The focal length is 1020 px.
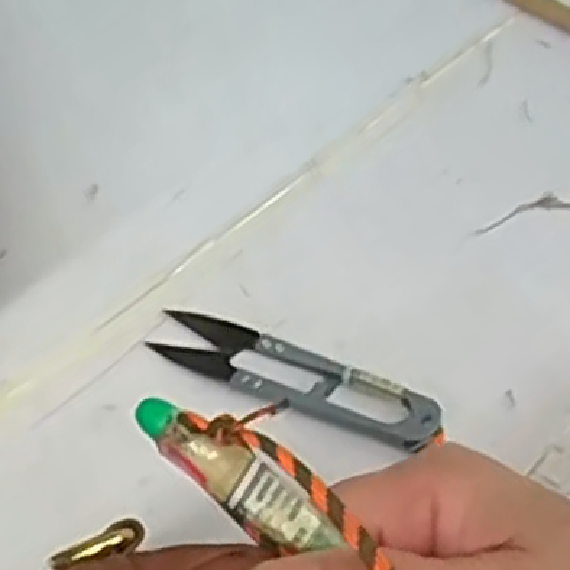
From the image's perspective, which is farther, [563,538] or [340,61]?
[340,61]

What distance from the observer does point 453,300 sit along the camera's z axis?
35.4cm

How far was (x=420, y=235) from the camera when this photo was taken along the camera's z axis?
37.1cm

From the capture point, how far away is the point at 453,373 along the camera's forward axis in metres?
0.333

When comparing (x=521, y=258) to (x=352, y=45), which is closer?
(x=521, y=258)

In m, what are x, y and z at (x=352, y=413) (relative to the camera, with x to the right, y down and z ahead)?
(0.021, 0.040, 0.322)

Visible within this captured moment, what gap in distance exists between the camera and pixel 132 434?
0.337 m

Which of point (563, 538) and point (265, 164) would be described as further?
point (265, 164)

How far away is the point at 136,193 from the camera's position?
1.284 feet

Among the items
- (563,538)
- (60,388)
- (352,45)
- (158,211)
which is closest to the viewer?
(563,538)

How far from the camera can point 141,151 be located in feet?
1.320

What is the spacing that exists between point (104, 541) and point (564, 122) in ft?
0.789

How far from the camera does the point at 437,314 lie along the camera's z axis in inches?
13.83

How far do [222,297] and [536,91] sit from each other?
14.9cm

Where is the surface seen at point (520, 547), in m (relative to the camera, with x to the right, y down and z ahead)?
(0.053, 0.060, 0.225)

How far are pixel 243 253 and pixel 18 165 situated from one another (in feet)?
0.309

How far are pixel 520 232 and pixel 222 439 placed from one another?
16.9cm

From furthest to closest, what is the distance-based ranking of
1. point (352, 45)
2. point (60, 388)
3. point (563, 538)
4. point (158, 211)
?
point (352, 45) > point (158, 211) > point (60, 388) > point (563, 538)

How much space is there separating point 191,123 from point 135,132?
2.2 cm

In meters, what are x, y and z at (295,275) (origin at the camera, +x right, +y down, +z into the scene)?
(0.004, -0.003, 0.364)

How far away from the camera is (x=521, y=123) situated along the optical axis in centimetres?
39.3

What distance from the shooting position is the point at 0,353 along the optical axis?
356 mm

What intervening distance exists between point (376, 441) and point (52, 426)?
105 millimetres
